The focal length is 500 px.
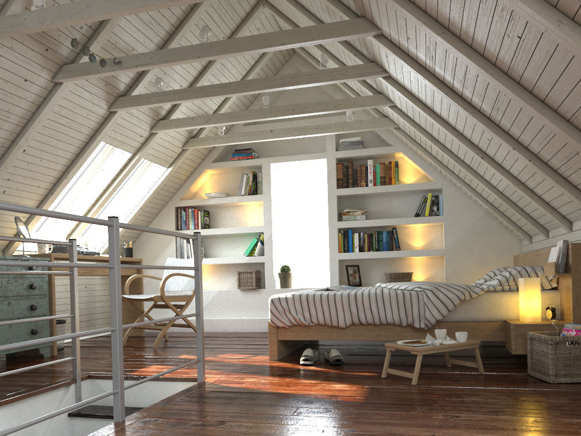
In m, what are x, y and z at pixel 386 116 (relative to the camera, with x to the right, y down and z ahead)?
(0.86, -0.90, 4.68)

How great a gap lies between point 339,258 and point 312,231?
599 millimetres

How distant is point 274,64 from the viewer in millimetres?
5360

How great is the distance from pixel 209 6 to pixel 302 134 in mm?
1337

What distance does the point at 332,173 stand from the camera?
5.26 meters

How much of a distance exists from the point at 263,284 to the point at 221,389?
3.06 m

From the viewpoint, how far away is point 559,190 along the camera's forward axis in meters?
2.80

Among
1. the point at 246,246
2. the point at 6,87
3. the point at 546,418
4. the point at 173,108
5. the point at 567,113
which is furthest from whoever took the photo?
the point at 246,246

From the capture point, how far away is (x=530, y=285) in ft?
9.30

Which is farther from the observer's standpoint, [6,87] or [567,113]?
[6,87]

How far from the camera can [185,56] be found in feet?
10.4

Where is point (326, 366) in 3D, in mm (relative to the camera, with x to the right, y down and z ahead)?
(227, 919, 3047)

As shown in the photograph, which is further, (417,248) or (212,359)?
(417,248)

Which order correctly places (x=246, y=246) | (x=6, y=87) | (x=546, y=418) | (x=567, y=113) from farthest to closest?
(x=246, y=246)
(x=6, y=87)
(x=567, y=113)
(x=546, y=418)

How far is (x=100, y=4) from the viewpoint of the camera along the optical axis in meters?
2.63

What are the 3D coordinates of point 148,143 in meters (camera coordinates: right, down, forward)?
(-1.26, -0.65, 4.61)

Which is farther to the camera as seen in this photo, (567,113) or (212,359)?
(212,359)

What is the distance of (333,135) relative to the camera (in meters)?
5.30

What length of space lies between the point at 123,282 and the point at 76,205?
961mm

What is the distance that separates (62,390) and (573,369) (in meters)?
2.76

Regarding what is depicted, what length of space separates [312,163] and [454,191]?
1497 mm

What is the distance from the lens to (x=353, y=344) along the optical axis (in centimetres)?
402

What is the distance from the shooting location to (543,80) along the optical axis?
76.7 inches
